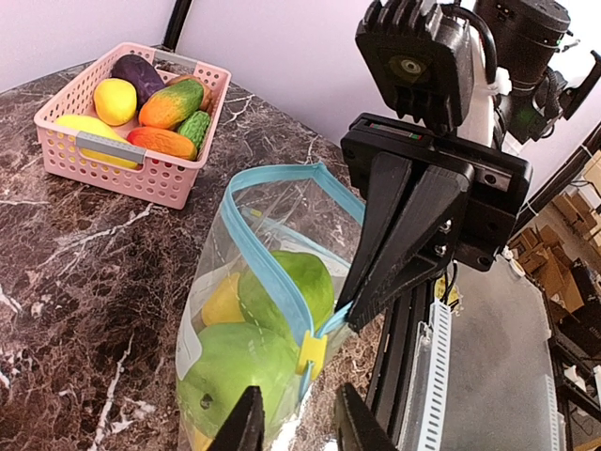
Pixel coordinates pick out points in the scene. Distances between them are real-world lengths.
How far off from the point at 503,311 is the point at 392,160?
615mm

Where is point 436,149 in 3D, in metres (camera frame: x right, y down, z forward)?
(0.070, -0.038, 0.145)

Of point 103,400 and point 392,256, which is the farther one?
point 103,400

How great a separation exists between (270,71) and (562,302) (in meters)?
3.33

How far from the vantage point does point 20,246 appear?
24.9cm

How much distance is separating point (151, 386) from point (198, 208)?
0.749 ft

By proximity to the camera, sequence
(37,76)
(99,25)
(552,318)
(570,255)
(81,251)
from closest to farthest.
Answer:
1. (81,251)
2. (37,76)
3. (99,25)
4. (552,318)
5. (570,255)

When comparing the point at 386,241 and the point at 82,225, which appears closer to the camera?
the point at 386,241

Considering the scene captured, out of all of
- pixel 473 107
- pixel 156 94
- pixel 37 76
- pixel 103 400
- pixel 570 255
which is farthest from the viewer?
pixel 570 255

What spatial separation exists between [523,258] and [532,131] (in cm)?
324.3

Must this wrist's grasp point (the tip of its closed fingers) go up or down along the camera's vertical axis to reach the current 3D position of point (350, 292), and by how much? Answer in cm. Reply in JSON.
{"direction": "up", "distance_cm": 2.6}

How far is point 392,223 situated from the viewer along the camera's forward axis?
0.14 meters

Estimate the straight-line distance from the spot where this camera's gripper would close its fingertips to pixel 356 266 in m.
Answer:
0.06

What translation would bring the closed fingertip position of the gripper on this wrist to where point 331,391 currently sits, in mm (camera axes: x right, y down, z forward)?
(39, 120, 217)

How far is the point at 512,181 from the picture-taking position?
0.418 feet

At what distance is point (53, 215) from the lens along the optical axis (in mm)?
291

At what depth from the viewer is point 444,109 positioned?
101mm

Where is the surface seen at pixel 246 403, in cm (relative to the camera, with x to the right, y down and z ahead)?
(-1.2, 4.7, 7.6)

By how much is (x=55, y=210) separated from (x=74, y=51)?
1.403 feet

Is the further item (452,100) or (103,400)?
(103,400)

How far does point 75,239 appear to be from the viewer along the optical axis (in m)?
0.29

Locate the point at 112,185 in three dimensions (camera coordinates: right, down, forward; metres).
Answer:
(-0.214, -0.049, 0.340)

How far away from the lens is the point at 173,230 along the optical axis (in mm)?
358

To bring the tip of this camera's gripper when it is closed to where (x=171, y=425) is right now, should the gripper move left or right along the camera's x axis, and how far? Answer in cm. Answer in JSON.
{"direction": "left", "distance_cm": 10.5}

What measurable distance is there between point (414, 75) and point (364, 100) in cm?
63.3

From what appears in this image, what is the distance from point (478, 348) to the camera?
0.45m

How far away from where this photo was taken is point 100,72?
0.39 m
